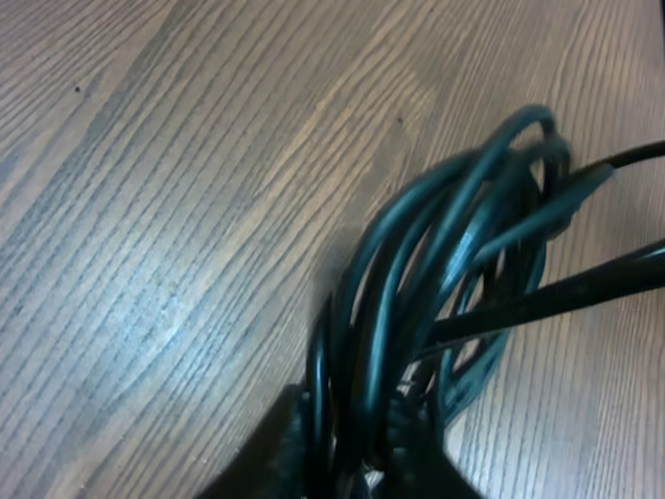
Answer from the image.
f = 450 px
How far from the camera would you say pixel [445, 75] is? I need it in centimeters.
Somewhere near 37.1 centimeters.
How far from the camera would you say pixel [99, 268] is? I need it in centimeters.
24.3 centimeters, roughly.
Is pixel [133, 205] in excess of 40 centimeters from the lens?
Nope.
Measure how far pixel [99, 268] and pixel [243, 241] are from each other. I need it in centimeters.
7.8 centimeters or so.
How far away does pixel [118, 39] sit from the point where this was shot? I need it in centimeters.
That's 29.1 centimeters.
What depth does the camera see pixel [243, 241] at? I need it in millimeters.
Somewhere near 272 millimeters.
